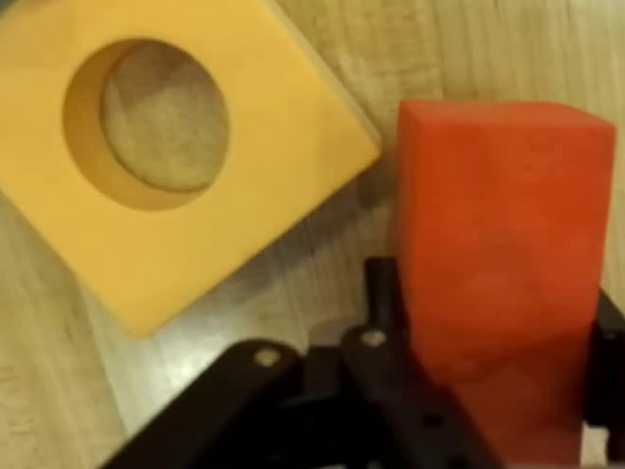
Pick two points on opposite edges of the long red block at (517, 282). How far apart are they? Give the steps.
Real size ≈ 3.8 cm
Edges: (401, 280), (598, 284)
Apparent size = √((598 − 401)² + (284 − 280)²) = 197 px
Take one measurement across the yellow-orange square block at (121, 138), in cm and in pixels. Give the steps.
Real size ≈ 7.4 cm
Edges: (29, 219), (274, 5)
Apparent size = √((274 − 29)² + (219 − 5)²) = 325 px
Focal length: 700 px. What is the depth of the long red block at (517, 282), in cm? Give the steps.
Depth = focal length × real size / apparent size = 700 × 3.8 / 197 = 13.5 cm
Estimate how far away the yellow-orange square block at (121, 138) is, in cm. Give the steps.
Depth = focal length × real size / apparent size = 700 × 7.4 / 325 = 15.9 cm
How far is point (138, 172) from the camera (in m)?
0.179
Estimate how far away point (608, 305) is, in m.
0.143
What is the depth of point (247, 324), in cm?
18.9
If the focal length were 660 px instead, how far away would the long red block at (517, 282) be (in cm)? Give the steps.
Depth = focal length × real size / apparent size = 660 × 3.8 / 197 = 12.7 cm
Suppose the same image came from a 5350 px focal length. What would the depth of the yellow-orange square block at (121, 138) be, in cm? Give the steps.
Depth = focal length × real size / apparent size = 5350 × 7.4 / 325 = 121.8 cm
